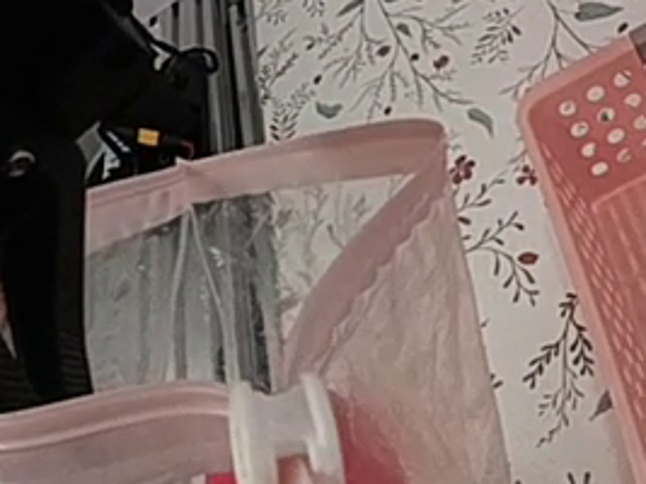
| camera depth of the spot at pixel (281, 419) | 10.3 centimeters |
| estimated depth of the spot at pixel (434, 95) | 53.2 centimeters |
| the spot at pixel (127, 117) depth (from camera) | 61.5 centimeters |
| the spot at pixel (506, 110)/the spot at pixel (211, 134) farther from lens | the spot at pixel (211, 134) |
